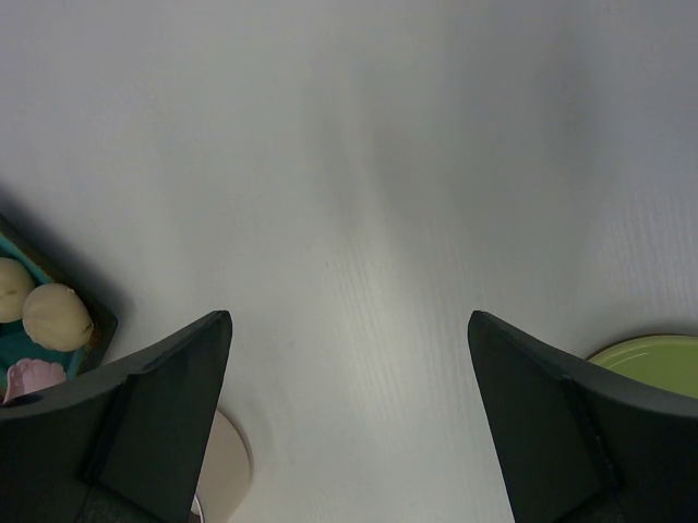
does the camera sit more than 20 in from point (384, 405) No.
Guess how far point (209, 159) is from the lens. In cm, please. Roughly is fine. 31 cm.
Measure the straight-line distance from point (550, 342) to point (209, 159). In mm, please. 257 mm.
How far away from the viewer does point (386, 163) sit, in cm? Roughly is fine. 26 cm.
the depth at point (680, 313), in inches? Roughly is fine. 9 in.
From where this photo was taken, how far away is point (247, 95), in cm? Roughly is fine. 29 cm.
